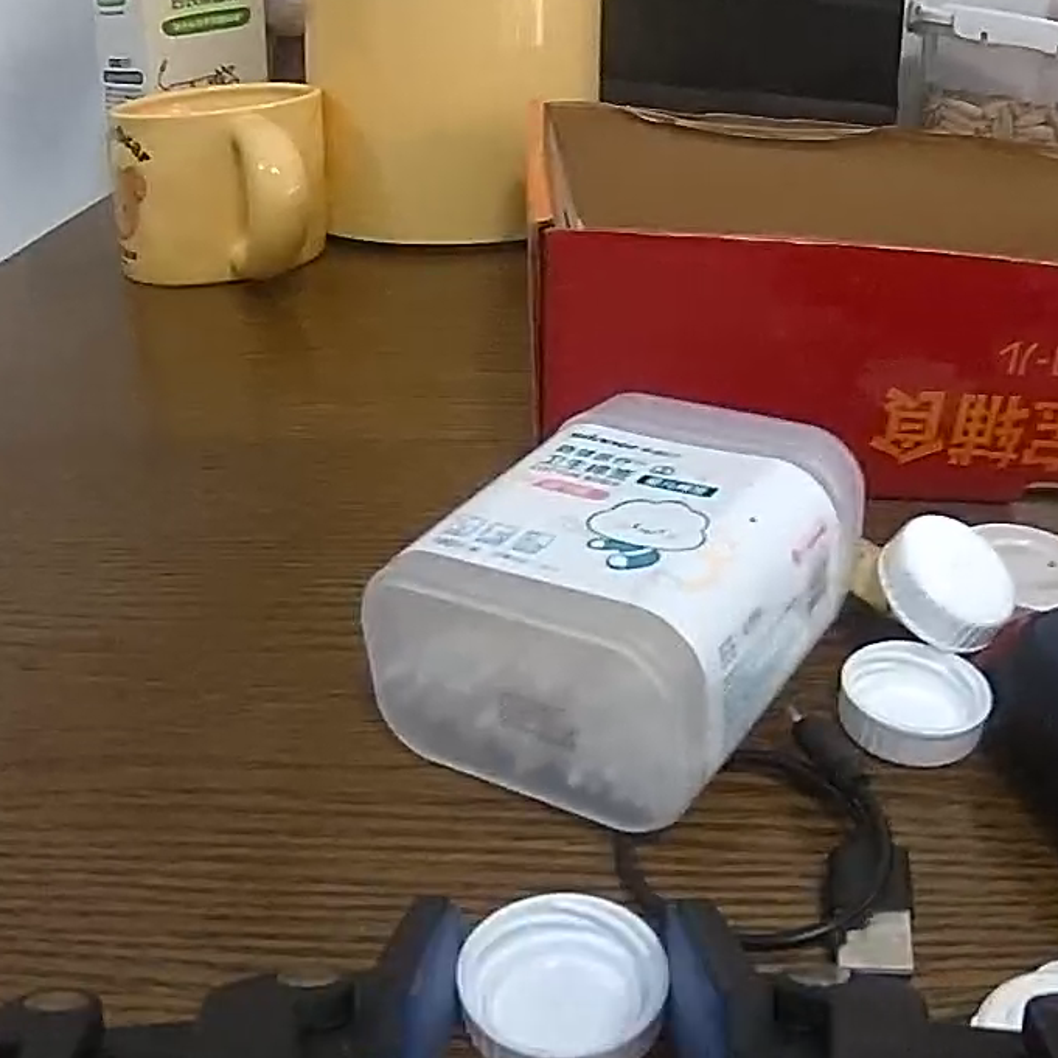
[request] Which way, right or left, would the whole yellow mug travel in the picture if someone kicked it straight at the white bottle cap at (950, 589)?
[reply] right
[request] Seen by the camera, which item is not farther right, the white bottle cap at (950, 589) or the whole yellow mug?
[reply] the whole yellow mug
